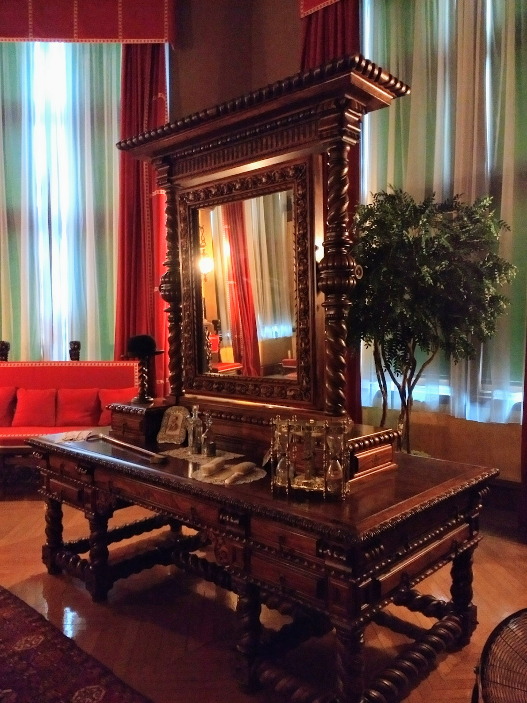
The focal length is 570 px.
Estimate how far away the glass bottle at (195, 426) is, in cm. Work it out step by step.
Opposite edges: (194, 405), (194, 454)
Physical span ≈ 20.2 cm
Span in pixels = 454 - 405 = 49 px
Depth = focal length · physical span / span in pixels = 570 · 20.2 / 49 = 235.0 cm
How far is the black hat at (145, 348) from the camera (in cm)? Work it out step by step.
Opposite edges: (127, 351), (163, 352)
Physical span ≈ 16.9 cm
Span in pixels = √((163 - 127)² + (352 - 351)²) = 36 px
Depth = focal length · physical span / span in pixels = 570 · 16.9 / 36 = 267.6 cm
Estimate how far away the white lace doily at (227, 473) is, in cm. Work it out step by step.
Opposite edges: (192, 474), (266, 474)
Physical span ≈ 25.5 cm
Span in pixels = 266 - 192 = 74 px
Depth = focal length · physical span / span in pixels = 570 · 25.5 / 74 = 196.4 cm
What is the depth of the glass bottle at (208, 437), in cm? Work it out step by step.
Opposite edges: (208, 412), (208, 457)
Physical span ≈ 17.9 cm
Span in pixels = 457 - 412 = 45 px
Depth = focal length · physical span / span in pixels = 570 · 17.9 / 45 = 226.7 cm
